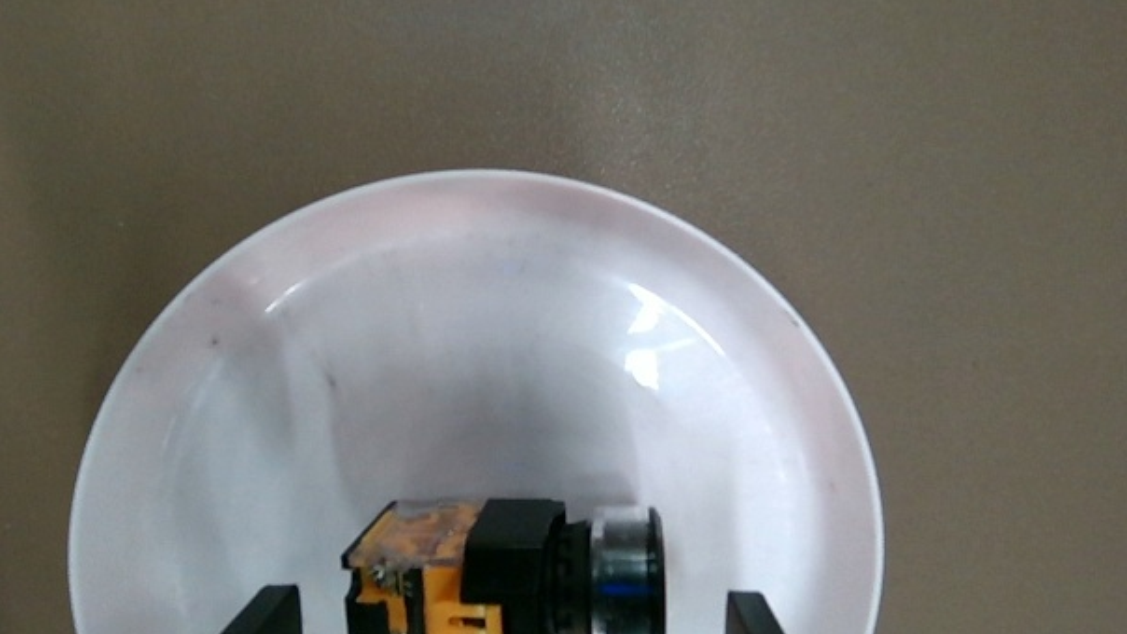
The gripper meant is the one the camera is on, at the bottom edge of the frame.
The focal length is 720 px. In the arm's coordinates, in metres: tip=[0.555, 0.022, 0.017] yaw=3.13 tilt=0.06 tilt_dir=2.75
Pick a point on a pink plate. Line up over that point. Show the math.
Pink plate: at (452, 327)
Spot straight below the gripper: (520, 608)
Offset right in the picture ≈ -0.015 m
Offset up in the picture ≈ 0.063 m
Picture right, in the arm's axes = (cos(yaw), sin(yaw)) = (cos(3.13), sin(3.13)) = (-1.000, 0.012)
Picture up, in the arm's axes = (-sin(yaw), cos(yaw)) = (-0.012, -1.000)
Move = offset right × picture right + offset up × picture up = -0.015 × (-1.000, 0.012) + 0.063 × (-0.012, -1.000) = (0.014, -0.063) m
New position = tip + move = (0.555, 0.022) + (0.014, -0.063) = (0.569, -0.041) m
Length of the move = √(0.014² + (-0.063)²) = 0.065 m
Already lined up (within 0.02 m)? 0.065 ≥ 0.02, so no
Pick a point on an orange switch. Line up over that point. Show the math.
Orange switch: at (497, 603)
Spot straight below the gripper: (520, 608)
Offset right in the picture ≈ -0.004 m
Offset up in the picture ≈ 0.010 m
Picture right, in the arm's axes = (cos(yaw), sin(yaw)) = (cos(3.13), sin(3.13)) = (-1.000, 0.012)
Picture up, in the arm's axes = (-sin(yaw), cos(yaw)) = (-0.012, -1.000)
Move = offset right × picture right + offset up × picture up = -0.004 × (-1.000, 0.012) + 0.010 × (-0.012, -1.000) = (0.004, -0.010) m
New position = tip + move = (0.555, 0.022) + (0.004, -0.010) = (0.559, 0.012) m
Length of the move = √(0.004² + (-0.010)²) = 0.011 m
Already lined up (within 0.02 m)? 0.011 < 0.02, so yes
